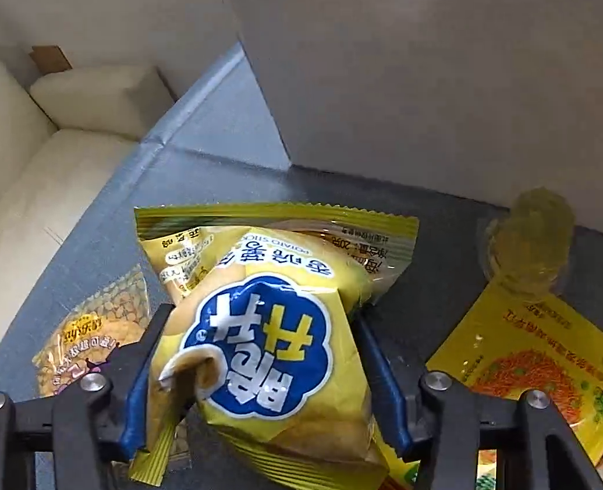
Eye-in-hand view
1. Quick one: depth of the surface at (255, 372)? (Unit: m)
0.084 m.
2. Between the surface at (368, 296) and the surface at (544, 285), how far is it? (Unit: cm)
8.6 cm.
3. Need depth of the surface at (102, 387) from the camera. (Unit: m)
0.068 m.
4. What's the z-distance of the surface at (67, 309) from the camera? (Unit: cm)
18.6 cm.
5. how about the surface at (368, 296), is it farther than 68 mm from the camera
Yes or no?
Yes.
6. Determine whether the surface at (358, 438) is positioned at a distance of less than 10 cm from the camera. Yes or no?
Yes.
